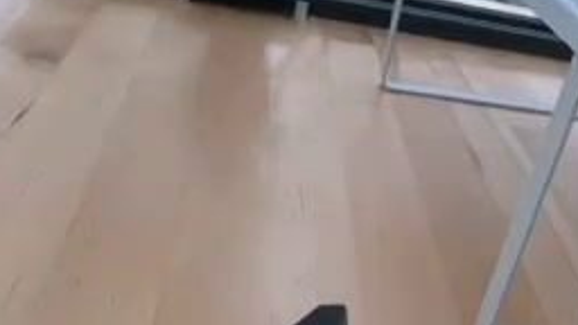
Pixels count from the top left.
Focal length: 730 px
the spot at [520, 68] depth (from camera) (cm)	73.2
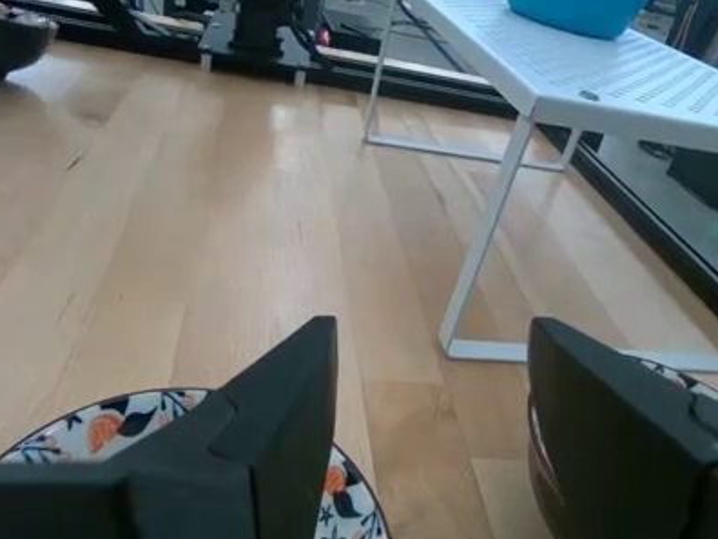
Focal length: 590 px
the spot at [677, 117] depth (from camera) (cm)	28.4
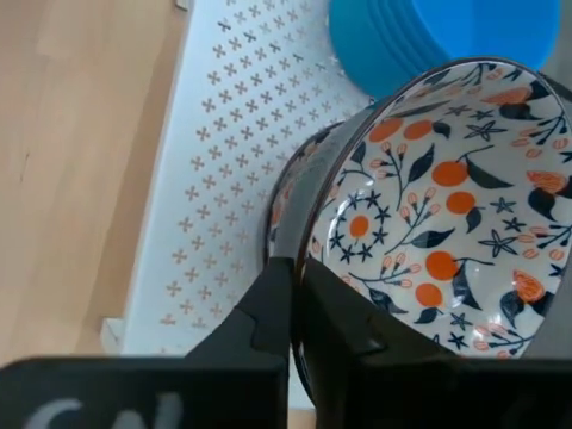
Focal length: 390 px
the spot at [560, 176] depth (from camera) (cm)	16.0
